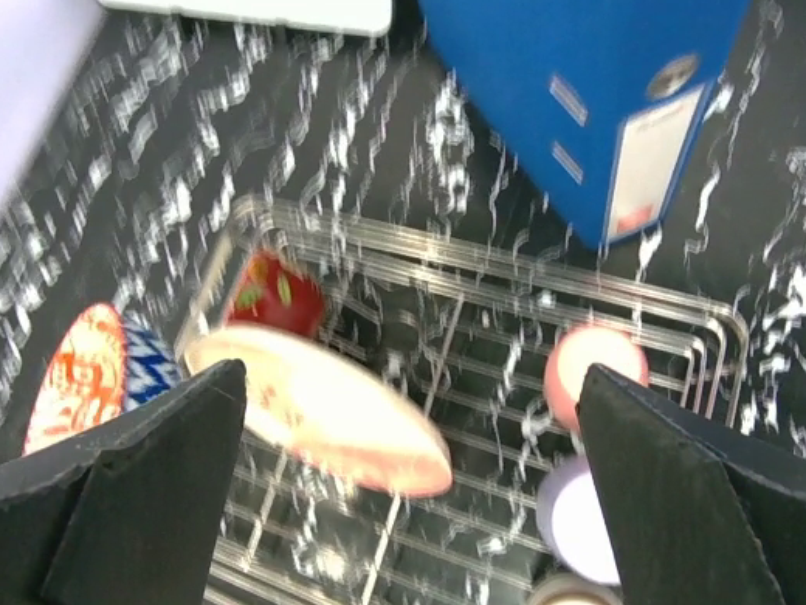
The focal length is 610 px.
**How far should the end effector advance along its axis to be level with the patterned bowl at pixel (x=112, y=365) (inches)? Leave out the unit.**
2.5

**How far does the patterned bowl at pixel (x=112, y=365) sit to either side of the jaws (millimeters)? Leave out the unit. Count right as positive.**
-127

